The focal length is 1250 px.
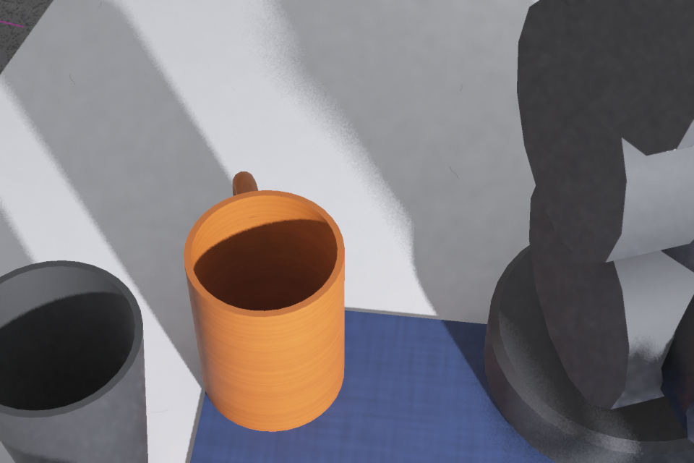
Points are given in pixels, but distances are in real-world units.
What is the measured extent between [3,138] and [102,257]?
104 mm

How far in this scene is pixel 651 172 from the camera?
1.315 ft

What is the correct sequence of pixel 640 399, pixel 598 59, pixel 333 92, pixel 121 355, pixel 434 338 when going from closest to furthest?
1. pixel 598 59
2. pixel 640 399
3. pixel 121 355
4. pixel 434 338
5. pixel 333 92

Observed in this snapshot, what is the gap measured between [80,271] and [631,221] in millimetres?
216

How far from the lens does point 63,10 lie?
2.451 ft

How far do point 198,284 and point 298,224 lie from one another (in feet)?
0.20

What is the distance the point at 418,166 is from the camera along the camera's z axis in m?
0.67

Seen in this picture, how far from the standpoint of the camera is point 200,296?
1.650ft

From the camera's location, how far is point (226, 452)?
55.8 centimetres

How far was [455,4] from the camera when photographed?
2.466 ft

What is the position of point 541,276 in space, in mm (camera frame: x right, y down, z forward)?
(83, 19, 528)

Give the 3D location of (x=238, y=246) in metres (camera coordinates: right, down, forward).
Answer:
(-0.049, 0.007, 0.556)

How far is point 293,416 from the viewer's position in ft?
1.83

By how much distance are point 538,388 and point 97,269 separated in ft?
0.64

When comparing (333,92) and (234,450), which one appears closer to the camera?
(234,450)

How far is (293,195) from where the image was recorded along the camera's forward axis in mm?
535

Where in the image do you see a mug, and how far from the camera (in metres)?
(265, 273), 0.578 metres

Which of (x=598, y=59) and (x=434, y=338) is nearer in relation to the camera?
(x=598, y=59)
